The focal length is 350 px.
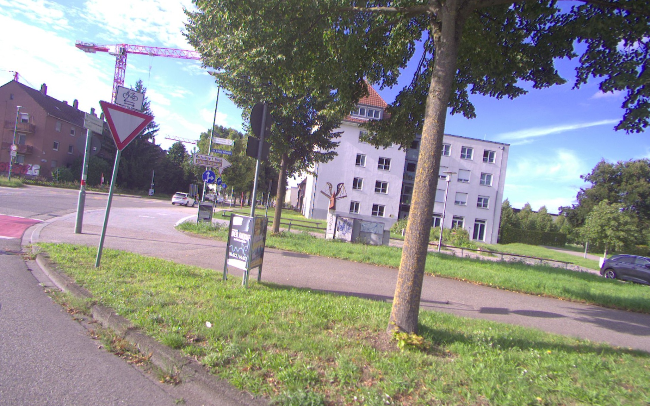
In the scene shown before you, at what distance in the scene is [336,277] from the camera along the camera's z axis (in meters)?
8.12

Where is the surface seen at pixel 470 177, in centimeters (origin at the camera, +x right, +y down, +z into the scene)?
(1774, -296, 4233)

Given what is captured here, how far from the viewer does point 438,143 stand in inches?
170

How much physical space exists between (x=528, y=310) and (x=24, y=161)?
62134 millimetres

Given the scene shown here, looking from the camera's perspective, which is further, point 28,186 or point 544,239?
point 544,239

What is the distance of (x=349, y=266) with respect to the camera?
9744mm

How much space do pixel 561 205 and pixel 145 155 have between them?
7669 centimetres

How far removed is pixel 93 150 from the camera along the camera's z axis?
10.2 m

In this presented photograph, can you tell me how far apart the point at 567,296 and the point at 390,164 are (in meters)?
33.4

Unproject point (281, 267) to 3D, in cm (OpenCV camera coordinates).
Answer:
(-108, 153, 856)

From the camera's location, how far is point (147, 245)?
30.6ft

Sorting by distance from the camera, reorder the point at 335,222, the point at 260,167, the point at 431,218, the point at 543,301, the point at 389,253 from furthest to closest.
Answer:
the point at 335,222 > the point at 389,253 > the point at 543,301 > the point at 260,167 > the point at 431,218

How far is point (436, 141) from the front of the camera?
4352 millimetres

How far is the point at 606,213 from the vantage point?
102ft

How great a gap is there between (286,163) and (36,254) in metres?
10.1

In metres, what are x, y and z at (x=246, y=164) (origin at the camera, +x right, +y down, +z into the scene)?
(-11.42, -5.32, 50.83)

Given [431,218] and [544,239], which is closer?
[431,218]

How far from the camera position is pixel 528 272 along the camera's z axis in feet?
42.0

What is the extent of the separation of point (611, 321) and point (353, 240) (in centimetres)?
1145

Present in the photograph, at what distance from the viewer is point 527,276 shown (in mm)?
10870

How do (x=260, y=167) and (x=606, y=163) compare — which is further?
(x=606, y=163)

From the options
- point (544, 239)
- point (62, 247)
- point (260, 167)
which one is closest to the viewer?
point (260, 167)

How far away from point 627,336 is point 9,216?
17.2m
